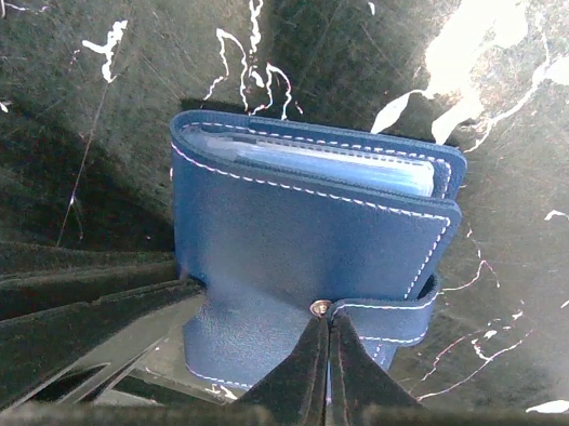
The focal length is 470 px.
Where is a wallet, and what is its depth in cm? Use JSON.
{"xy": [316, 210], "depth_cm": 12.0}
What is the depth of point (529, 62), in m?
0.108
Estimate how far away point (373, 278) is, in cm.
13.7
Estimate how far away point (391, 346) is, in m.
0.163
